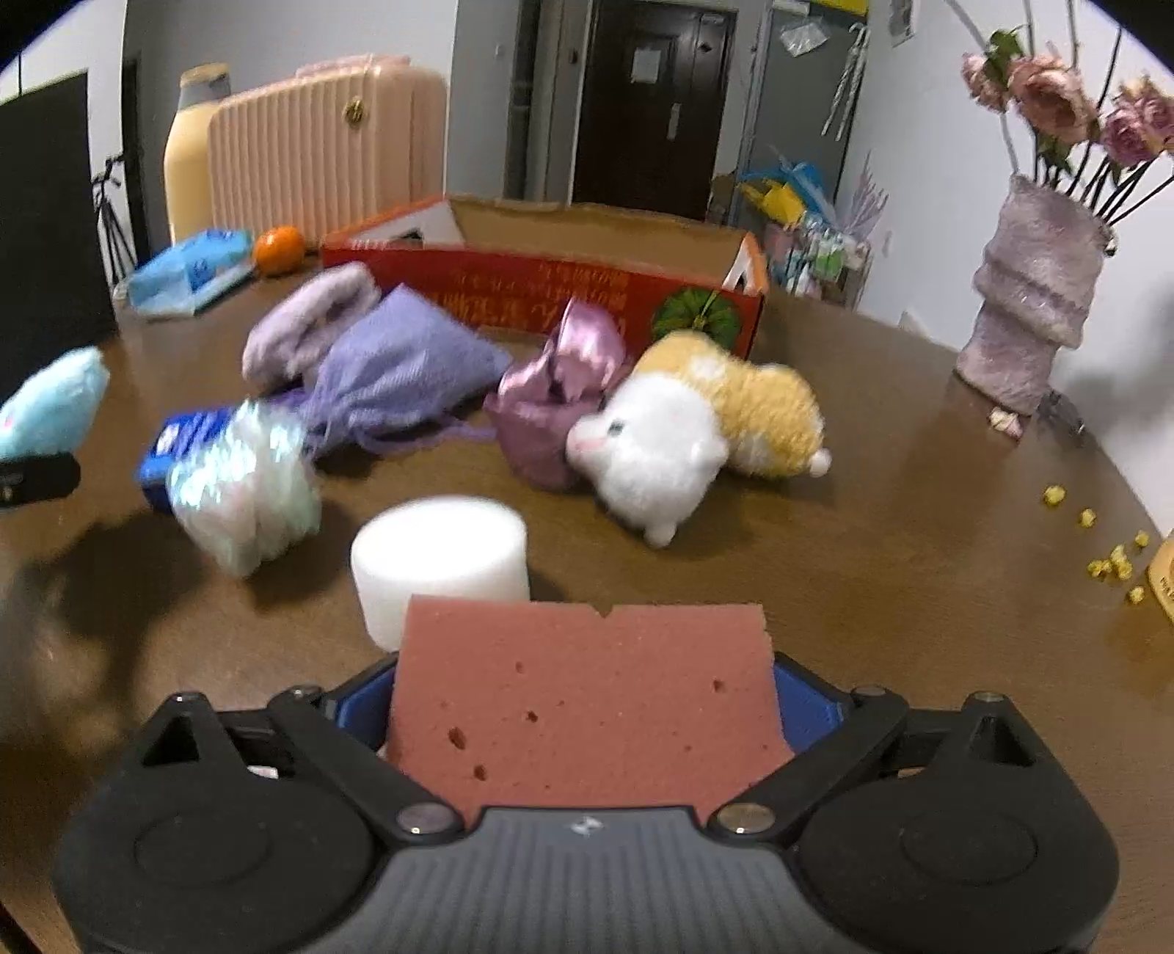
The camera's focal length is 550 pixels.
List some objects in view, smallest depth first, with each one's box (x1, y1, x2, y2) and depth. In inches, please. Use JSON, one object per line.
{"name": "white cylinder", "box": [351, 496, 530, 652], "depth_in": 6.8}
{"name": "blue plastic packet", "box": [137, 407, 236, 514], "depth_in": 8.9}
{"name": "white and yellow plush toy", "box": [566, 331, 831, 547], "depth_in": 9.1}
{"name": "purple foil wrapped object", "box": [484, 299, 632, 490], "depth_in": 9.2}
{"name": "purple drawstring pouch", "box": [282, 285, 511, 457], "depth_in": 10.6}
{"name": "red cardboard box", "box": [321, 197, 768, 357], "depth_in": 13.0}
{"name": "blue plastic packet", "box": [128, 230, 253, 318], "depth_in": 15.3}
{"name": "orange fruit", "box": [253, 226, 307, 277], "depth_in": 18.6}

